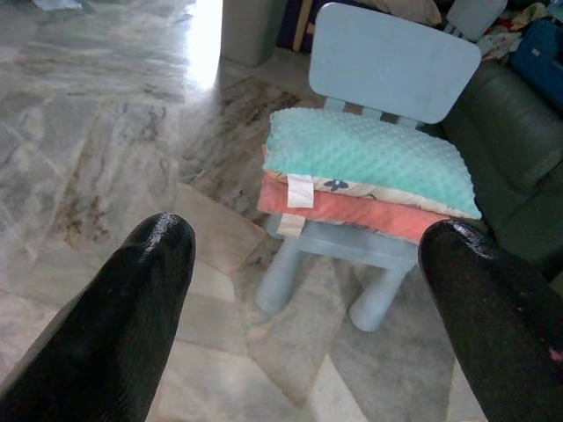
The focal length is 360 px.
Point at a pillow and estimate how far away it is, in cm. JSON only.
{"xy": [318, 142], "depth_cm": 68.8}
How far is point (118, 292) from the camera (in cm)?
6.5
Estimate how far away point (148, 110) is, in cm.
141.0
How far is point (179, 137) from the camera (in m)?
1.34
